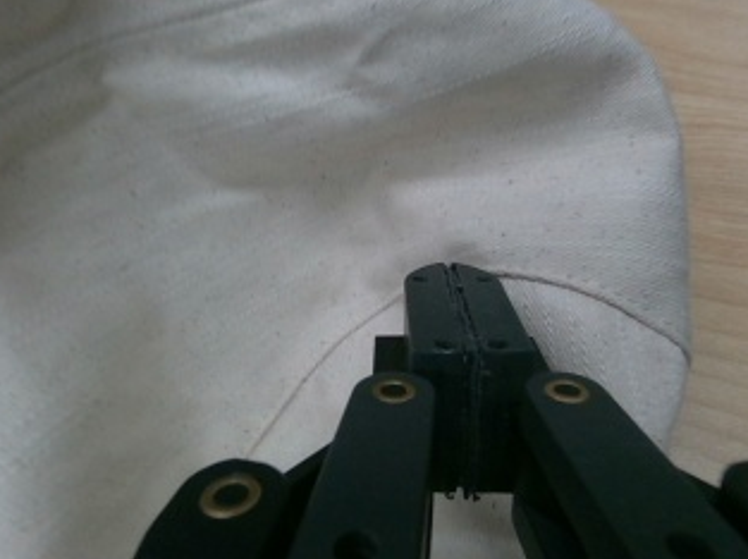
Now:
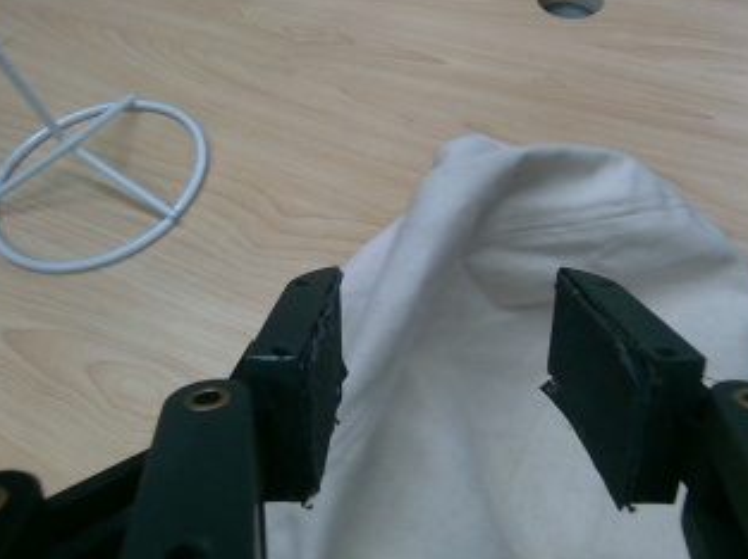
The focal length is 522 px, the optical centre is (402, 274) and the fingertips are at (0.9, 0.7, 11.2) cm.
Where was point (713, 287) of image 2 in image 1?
[596, 127]
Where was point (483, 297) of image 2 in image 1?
[180, 161]
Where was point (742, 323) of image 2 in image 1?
[643, 184]
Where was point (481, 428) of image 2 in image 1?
[186, 397]
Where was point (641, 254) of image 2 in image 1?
[437, 49]
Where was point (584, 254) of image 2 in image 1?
[331, 58]
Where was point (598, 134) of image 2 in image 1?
out of view
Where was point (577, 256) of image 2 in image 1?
[320, 65]
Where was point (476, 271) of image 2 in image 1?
[135, 102]
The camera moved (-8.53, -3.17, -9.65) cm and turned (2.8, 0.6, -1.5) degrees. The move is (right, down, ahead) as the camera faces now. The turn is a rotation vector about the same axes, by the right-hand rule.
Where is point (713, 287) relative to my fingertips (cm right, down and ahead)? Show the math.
In image 1: (596, 127)
Lens distortion: small
With the camera's turn undone = (596, 127) rotated by (-2.8, -0.6, 1.5) degrees = (591, 160)
Disparity in y = 160 - 287 = -127 px
Pixels from centre = 160 - 274 = -114 px
Depth = (focal length * move down - pixels from centre * move ahead) / disparity = (522 * (-3.17) - (-114) * (-9.65)) / (-127) = (-1654.74 - 1100.1) / (-127) = -2754.84 / (-127) = 21.7 cm
Right of the camera = (x - centre x) * depth / focal length = (713 - 402) * 21.7 / 522 = 12.9 cm
Down from the camera = (y - centre y) * depth / focal length = (287 - 274) * 21.7 / 522 = 0.5 cm
From the fingertips = (right, down, depth) - fingertips = (12.9, 0.5, 21.7) - (0.9, 0.7, 11.2) = (12.0, -0.2, 10.5) cm
If I closed now, would that point be between the fingertips? no
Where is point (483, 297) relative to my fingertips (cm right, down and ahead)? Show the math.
In image 1: (180, 161)
Lens distortion: small
With the camera's turn undone = (180, 161) rotated by (-2.8, -0.6, 1.5) degrees = (178, 181)
Disparity in x = 178 - 483 = -305 px
Pixels from centre = 178 - 402 = -224 px
Depth = (focal length * move right - pixels from centre * move ahead) / disparity = (522 * (-8.53) - (-224) * (-9.65)) / (-305) = (-4452.66 - 2161.6) / (-305) = -6614.26 / (-305) = 21.7 cm
Right of the camera = (x - centre x) * depth / focal length = (483 - 402) * 21.7 / 522 = 3.4 cm
Down from the camera = (y - centre y) * depth / focal length = (297 - 274) * 21.7 / 522 = 1.0 cm
From the fingertips = (right, down, depth) - fingertips = (3.4, 1.0, 21.7) - (0.9, 0.7, 11.2) = (2.5, 0.3, 10.5) cm
If I closed now, would that point be between the fingertips? no
